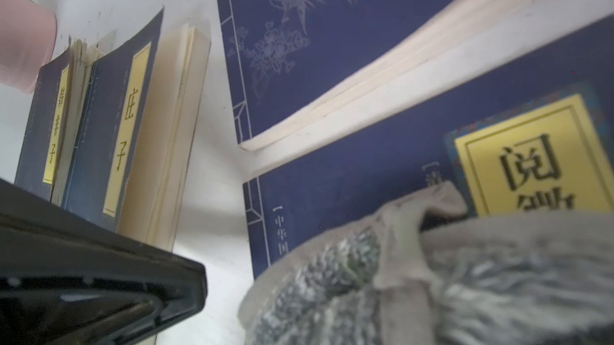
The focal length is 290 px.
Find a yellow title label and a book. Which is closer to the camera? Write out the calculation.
Yellow title label: at (52, 162), depth: about 21.3 cm
Book: at (549, 136), depth: about 7.9 cm
Comparison: 7.9 < 21.3
Closer: book
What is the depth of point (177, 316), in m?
0.100
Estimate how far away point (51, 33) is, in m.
0.303
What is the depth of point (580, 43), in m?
0.079
